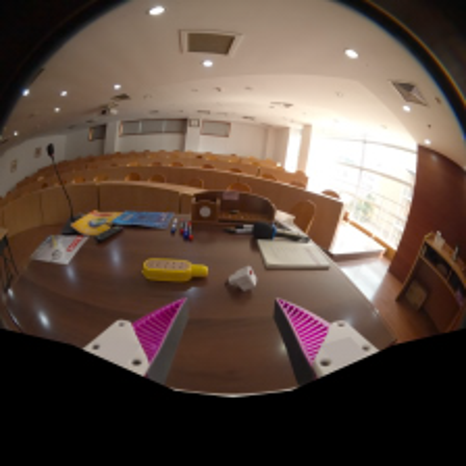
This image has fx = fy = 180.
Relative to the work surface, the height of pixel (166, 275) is 2.1 centimeters.
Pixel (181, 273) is 2.7 centimeters above the work surface.
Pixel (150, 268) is 3.6 centimeters above the work surface.
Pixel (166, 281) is 0.0 centimeters above the work surface.
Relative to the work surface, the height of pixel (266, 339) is 0.0 centimeters.
